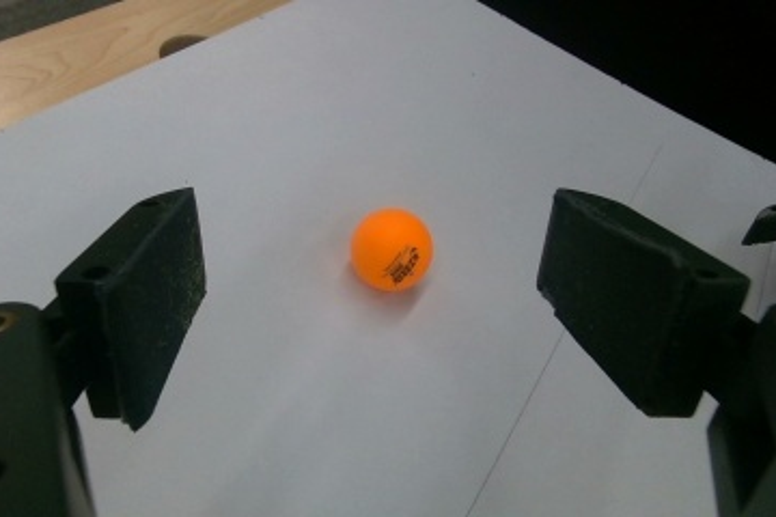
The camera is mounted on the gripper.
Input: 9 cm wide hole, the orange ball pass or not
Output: Yes
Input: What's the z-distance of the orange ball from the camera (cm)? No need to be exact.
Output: 21
